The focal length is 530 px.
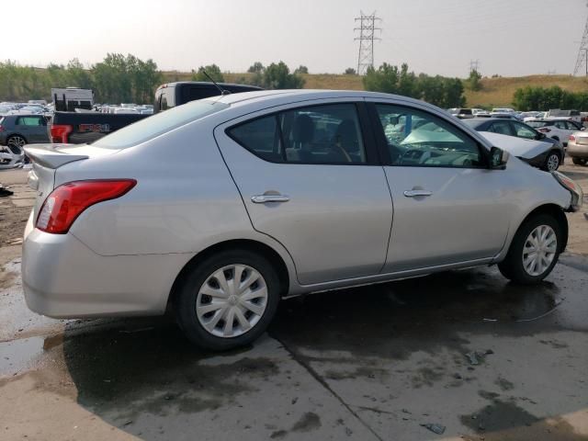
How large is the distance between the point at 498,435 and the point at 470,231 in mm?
1961

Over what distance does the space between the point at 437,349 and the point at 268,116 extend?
2.01 m

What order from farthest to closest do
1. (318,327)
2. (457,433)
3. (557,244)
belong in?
(557,244)
(318,327)
(457,433)

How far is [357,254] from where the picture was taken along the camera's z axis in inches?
152

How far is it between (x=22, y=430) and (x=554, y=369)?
318 centimetres

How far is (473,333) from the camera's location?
158 inches

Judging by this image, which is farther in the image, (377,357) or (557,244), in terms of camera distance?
(557,244)

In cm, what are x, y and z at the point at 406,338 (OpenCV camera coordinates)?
(83, 87, 388)

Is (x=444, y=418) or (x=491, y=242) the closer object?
(x=444, y=418)

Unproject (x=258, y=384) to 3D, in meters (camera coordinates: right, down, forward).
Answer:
(-0.21, 0.99, 3.20)

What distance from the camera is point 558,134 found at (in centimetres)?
2153

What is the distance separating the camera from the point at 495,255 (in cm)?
465

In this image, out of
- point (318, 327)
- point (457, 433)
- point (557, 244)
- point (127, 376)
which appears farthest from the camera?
point (557, 244)

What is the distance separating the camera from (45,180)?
3.21 meters

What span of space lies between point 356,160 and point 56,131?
6.69 m

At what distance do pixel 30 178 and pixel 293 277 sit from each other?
1.89m

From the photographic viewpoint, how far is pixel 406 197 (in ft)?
13.0

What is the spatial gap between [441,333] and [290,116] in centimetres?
197

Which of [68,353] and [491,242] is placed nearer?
[68,353]

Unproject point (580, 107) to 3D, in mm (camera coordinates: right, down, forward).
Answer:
(37701, -14826, 69688)

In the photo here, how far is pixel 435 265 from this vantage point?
4.32 metres

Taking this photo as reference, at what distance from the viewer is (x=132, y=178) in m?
3.15

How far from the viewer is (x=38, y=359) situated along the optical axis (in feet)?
11.6
